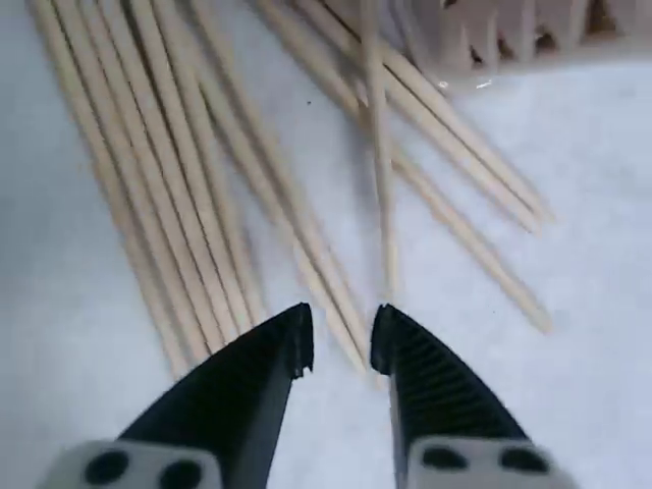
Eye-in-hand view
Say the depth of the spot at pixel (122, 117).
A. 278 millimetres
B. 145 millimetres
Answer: B. 145 millimetres
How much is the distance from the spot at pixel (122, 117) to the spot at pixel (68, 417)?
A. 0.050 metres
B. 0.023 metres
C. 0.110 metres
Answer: C. 0.110 metres
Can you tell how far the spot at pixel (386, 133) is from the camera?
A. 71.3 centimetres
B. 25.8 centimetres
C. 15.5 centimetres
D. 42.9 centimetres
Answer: C. 15.5 centimetres
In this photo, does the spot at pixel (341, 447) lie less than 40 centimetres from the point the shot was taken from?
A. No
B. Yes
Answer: B. Yes
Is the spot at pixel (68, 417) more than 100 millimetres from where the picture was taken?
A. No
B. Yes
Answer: B. Yes
